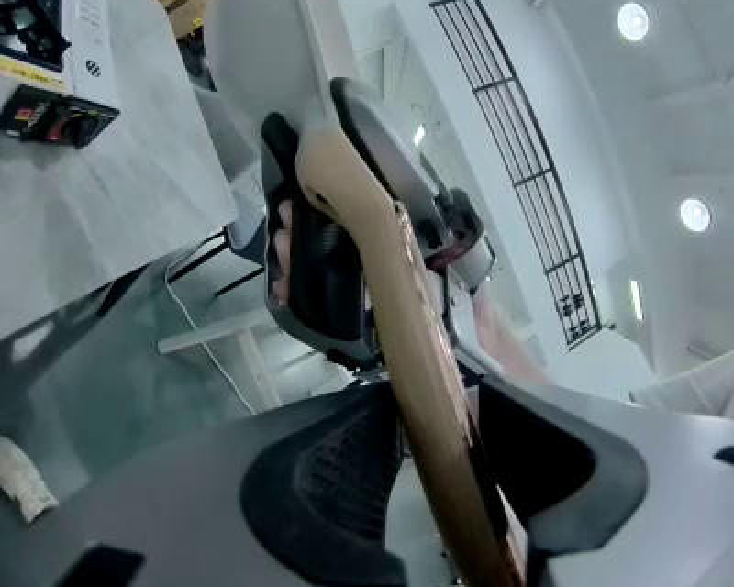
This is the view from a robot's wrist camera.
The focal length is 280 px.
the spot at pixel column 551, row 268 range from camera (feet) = 12.1
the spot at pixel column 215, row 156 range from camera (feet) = 2.0
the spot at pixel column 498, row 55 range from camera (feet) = 9.1
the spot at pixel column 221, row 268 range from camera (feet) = 5.9
